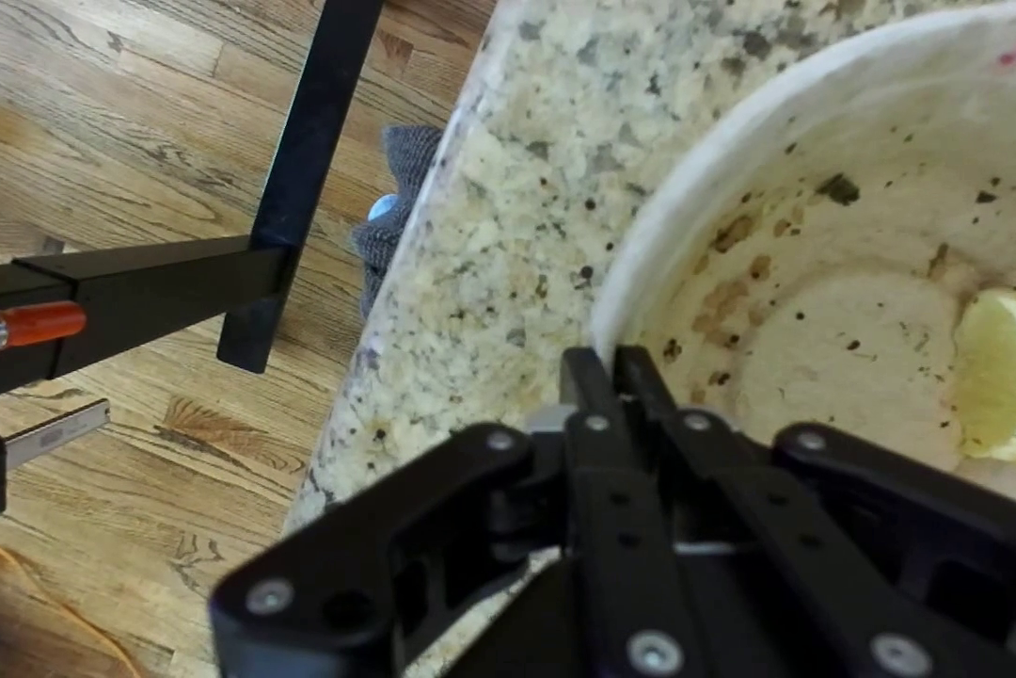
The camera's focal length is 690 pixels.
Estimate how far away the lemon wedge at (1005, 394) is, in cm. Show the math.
Physical size ≈ 5.4 cm
Edge pixels: (1002, 460), (1010, 288)
Size in pixels = √((1010 − 1002)² + (460 − 288)²) = 172 px
Distance from the camera = focal length × physical size ÷ size in pixels = 690 × 5.4 ÷ 172 = 21.7 cm
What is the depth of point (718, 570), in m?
0.092
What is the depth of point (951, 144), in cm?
19.0
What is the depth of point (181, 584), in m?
1.292
